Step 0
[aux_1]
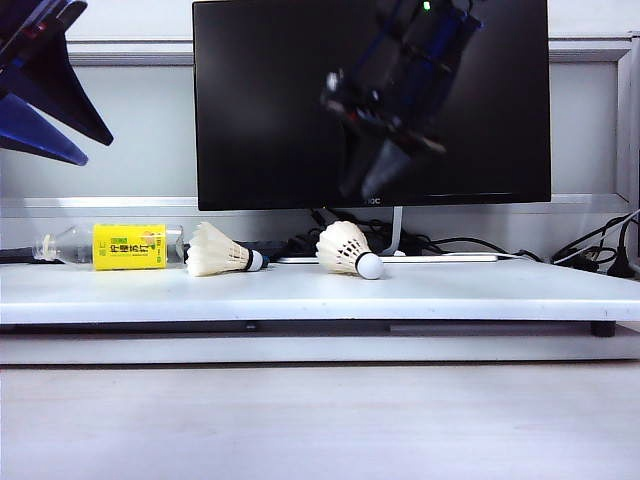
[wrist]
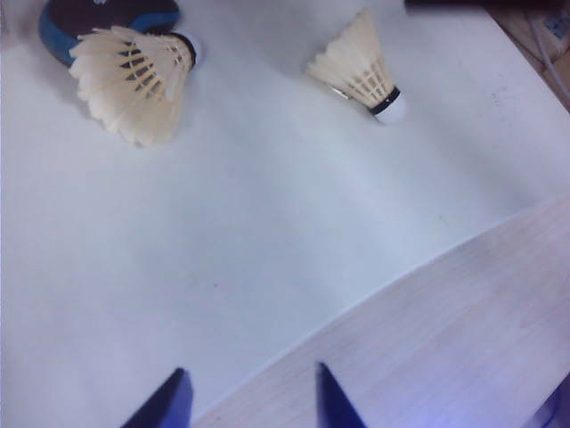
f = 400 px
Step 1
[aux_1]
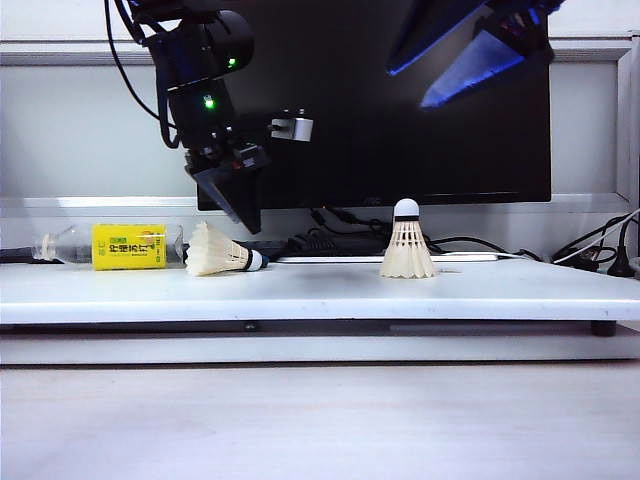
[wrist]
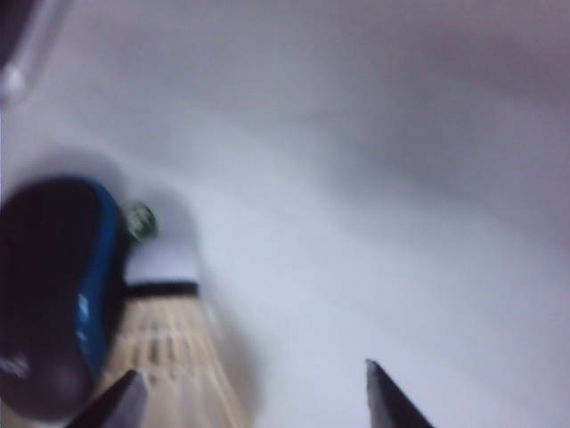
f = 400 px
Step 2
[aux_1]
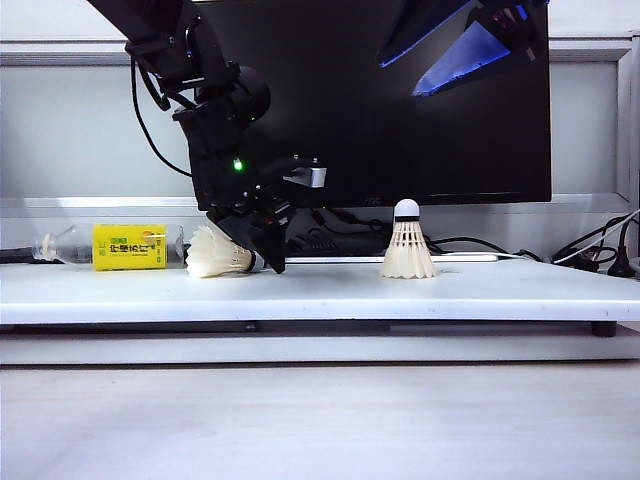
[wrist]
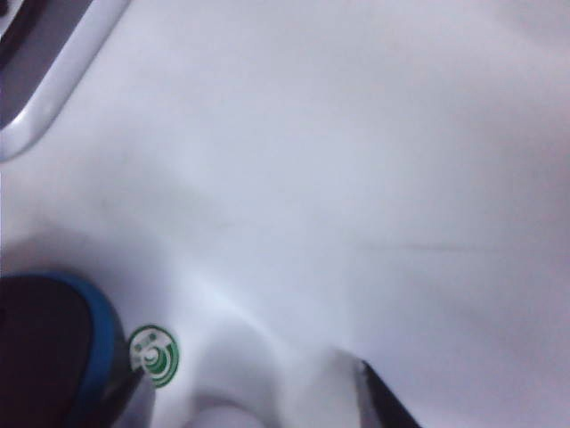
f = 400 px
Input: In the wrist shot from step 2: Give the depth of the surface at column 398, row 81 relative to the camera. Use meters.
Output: About 0.11 metres.
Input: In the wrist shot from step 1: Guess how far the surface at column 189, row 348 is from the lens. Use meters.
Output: 0.14 metres, roughly.
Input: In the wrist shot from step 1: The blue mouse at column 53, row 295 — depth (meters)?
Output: I'd say 0.14 metres.
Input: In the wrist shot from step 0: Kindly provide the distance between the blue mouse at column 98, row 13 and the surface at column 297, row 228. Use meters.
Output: Approximately 0.18 metres.
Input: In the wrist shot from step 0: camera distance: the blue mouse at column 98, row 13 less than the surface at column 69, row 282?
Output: no
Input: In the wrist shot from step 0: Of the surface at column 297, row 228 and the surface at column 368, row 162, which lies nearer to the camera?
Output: It looks like the surface at column 297, row 228 is nearer.
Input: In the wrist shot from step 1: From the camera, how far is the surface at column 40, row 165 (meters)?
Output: Roughly 0.18 metres from the viewpoint.
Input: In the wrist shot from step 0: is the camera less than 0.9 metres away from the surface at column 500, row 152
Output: yes
